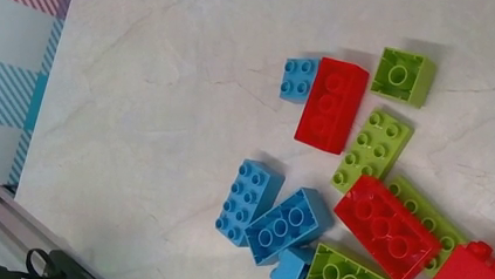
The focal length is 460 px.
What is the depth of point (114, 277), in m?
0.477
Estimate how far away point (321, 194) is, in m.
0.346
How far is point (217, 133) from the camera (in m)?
0.421
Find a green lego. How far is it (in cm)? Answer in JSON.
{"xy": [337, 277], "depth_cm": 30.2}
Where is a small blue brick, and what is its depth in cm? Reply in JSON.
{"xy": [254, 191], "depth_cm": 35.9}
